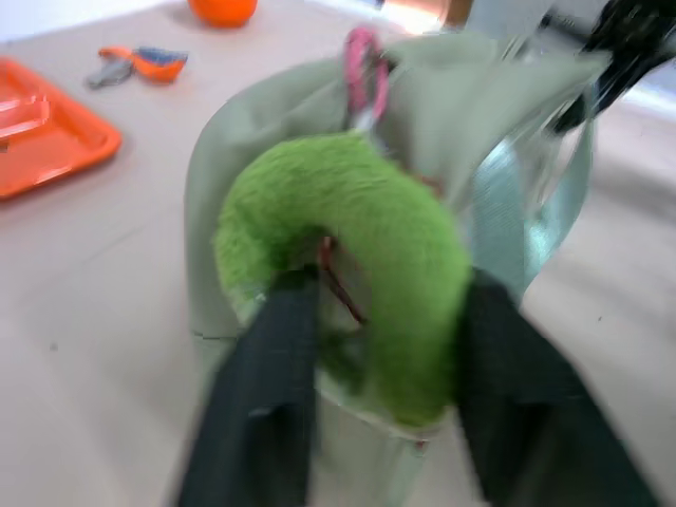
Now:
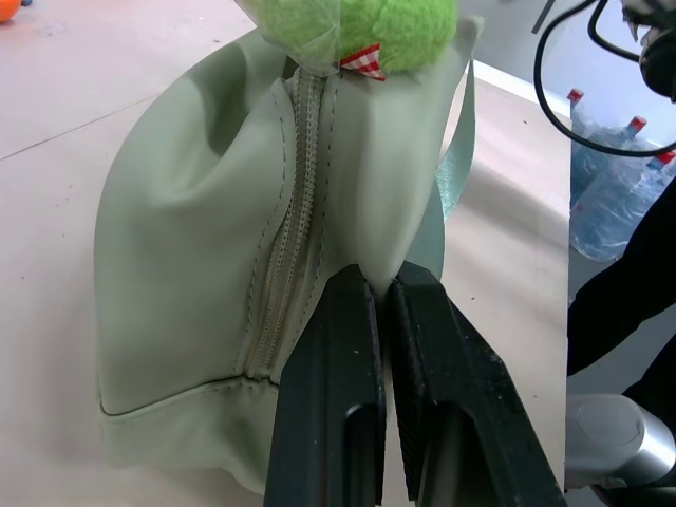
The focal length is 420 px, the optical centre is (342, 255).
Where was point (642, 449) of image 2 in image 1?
out of view
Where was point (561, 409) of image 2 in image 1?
out of view
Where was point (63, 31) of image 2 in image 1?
[215, 82]
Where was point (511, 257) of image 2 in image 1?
[638, 278]
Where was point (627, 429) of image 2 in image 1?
out of view
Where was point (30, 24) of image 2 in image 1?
[191, 80]
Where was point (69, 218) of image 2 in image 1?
hidden
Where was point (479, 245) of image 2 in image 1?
[601, 266]
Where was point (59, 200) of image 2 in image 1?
hidden
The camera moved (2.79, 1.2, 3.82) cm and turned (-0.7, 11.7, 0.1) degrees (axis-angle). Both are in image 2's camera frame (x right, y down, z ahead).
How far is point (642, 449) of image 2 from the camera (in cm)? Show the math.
Same point in image 1: out of view, so can't triangulate
Estimated depth ≈ 36.4 cm
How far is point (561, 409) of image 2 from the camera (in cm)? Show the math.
Same point in image 1: out of view, so can't triangulate
Estimated depth ≈ 23.8 cm
